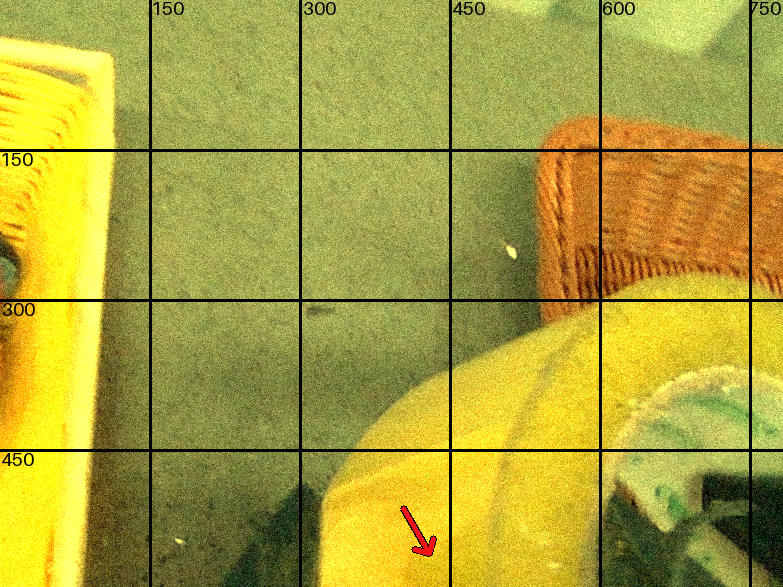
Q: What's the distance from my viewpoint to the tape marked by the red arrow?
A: 97 mm
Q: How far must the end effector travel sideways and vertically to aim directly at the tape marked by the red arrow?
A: left: 3 mm, down: 1 mm
